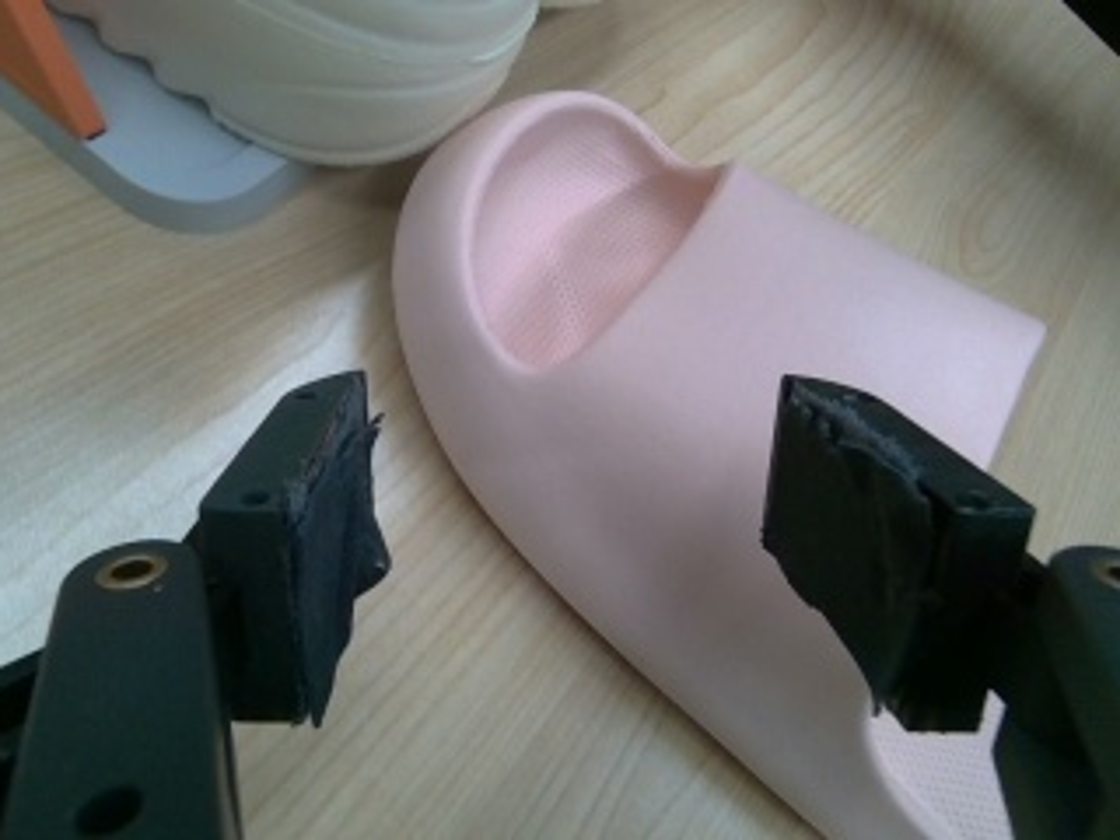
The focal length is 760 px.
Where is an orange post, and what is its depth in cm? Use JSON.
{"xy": [57, 85], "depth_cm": 16.0}
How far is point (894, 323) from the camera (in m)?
0.15
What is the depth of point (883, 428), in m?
0.09
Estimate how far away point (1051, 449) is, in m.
0.27
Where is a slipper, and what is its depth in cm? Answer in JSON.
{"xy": [561, 194], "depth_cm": 19.6}
